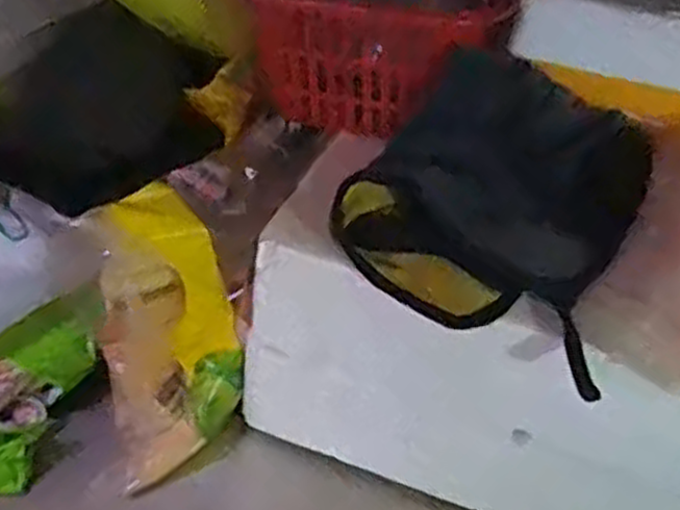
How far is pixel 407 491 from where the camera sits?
547mm

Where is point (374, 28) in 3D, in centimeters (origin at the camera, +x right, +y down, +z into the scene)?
(2.1, -13.8, 50.9)

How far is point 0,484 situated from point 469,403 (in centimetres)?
28.5

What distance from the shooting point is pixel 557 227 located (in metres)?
0.484

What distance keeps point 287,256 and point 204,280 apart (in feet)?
0.256

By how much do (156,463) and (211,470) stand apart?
42 millimetres

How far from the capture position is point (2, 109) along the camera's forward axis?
68.2 centimetres

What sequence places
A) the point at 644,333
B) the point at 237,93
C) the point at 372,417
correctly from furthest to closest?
the point at 237,93
the point at 372,417
the point at 644,333

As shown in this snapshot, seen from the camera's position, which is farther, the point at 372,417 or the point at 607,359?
the point at 372,417

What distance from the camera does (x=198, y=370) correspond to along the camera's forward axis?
1.730ft

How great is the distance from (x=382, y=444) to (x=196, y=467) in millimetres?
124

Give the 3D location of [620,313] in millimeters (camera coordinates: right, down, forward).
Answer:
(143, 30, 423)

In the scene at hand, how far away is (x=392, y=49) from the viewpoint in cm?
50.9

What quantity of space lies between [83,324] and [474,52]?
307mm

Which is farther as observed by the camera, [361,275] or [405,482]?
[405,482]

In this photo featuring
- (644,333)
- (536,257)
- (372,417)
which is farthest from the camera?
(372,417)

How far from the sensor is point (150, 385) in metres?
0.527

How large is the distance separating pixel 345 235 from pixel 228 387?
135 millimetres

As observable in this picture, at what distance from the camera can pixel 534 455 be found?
48.1 cm

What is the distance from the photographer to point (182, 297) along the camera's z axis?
0.523 metres

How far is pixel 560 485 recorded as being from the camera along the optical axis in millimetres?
485

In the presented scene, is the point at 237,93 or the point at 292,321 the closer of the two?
the point at 292,321

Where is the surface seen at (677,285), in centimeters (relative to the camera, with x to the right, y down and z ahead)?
(16.7, 1.5, 40.8)
